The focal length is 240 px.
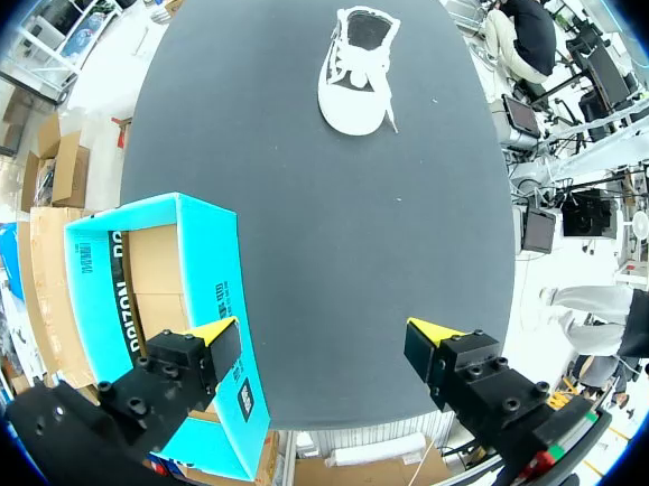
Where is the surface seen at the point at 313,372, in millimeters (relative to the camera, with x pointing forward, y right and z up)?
(323, -17, -197)

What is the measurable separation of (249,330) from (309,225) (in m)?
0.18

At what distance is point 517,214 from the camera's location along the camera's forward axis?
802 millimetres

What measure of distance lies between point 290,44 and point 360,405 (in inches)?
24.97

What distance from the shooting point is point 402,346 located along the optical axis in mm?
325

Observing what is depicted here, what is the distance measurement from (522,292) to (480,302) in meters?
1.37

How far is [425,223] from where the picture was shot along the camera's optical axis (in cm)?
32.0

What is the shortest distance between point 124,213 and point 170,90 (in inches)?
11.66

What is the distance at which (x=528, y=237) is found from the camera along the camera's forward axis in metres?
0.76

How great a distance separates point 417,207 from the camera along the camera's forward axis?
1.045ft

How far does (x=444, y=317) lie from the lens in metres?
0.33

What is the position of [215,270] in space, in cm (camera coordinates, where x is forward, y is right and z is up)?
(22.8, -11.3, -2.9)

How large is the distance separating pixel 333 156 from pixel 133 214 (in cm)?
26.3

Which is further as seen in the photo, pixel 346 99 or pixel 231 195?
pixel 231 195

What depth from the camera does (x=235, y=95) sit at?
12.04 inches

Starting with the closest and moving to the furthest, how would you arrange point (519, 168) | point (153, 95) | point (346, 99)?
point (346, 99)
point (153, 95)
point (519, 168)

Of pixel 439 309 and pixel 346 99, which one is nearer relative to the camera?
pixel 346 99

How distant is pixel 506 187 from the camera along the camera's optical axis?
1.060 ft

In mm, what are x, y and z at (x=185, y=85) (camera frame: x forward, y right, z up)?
(302, -251, 282)

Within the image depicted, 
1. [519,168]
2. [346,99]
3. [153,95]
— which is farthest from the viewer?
[519,168]

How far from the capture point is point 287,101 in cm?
30.8

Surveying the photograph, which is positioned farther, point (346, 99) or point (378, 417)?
point (378, 417)

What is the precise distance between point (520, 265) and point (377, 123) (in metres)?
1.50
